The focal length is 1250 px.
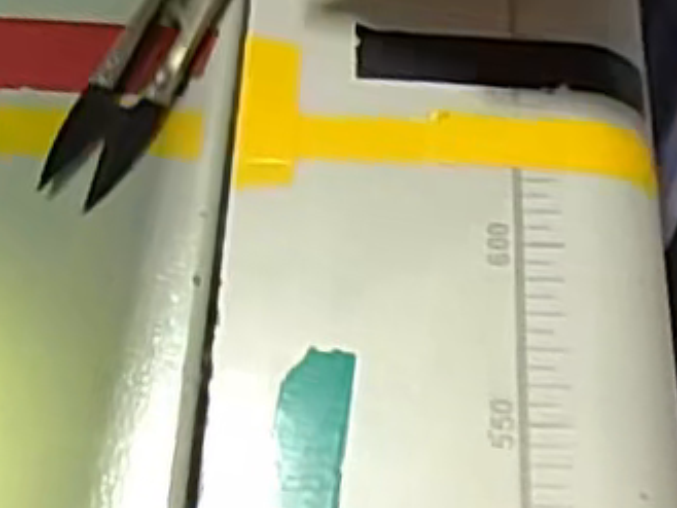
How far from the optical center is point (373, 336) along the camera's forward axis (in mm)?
303

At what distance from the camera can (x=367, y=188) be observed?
328 mm

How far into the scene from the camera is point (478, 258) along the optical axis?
1.026 ft

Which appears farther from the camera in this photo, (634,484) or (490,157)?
(490,157)

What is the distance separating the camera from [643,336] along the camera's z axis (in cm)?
30.2

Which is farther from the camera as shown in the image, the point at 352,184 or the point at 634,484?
the point at 352,184

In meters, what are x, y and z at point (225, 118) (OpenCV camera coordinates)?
(-0.030, -0.036, 0.337)

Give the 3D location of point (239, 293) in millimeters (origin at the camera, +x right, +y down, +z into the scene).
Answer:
(-25, 10, 310)

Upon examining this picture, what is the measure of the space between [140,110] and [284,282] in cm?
6.9

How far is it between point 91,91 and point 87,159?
0.023 m

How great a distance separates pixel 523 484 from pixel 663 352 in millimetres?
52

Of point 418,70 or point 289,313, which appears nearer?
point 289,313

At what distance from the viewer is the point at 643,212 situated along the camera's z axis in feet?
1.047

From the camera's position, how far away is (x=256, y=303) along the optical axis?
30.9 cm

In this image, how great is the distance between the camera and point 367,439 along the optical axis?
0.943 feet

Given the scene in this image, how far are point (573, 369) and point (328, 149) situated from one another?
8.9cm

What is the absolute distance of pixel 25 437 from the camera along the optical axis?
0.295 meters

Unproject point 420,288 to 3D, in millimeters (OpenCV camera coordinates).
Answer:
(20, 9, 309)

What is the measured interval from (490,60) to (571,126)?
0.103 ft

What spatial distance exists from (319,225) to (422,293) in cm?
3.3

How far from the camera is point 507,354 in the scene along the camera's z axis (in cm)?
29.8
